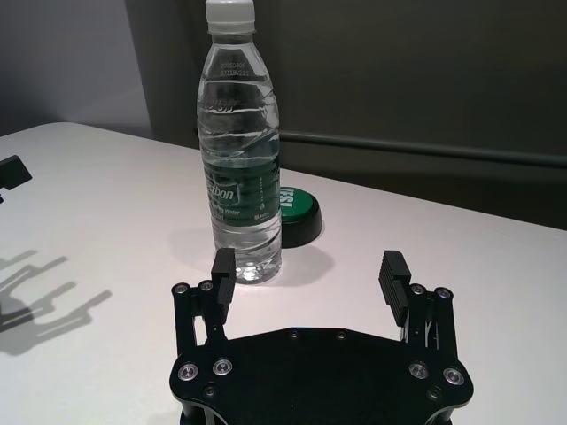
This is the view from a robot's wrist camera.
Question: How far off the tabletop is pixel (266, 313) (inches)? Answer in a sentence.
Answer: Its height is 0.0 inches.

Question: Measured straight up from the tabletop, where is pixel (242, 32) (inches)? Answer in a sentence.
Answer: It's 8.3 inches up.

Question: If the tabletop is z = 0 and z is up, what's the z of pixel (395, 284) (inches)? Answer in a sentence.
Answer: Its height is 4.9 inches.

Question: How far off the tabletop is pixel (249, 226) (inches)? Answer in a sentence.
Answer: It's 2.7 inches up.

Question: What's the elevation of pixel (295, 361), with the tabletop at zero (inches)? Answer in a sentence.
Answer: Its height is 5.5 inches.

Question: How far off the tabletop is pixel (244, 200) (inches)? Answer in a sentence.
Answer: Its height is 3.7 inches.

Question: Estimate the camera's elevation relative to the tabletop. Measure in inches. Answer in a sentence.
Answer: The camera is at 9.2 inches.

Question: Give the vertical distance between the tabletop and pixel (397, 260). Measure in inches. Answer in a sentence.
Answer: It's 5.0 inches up.

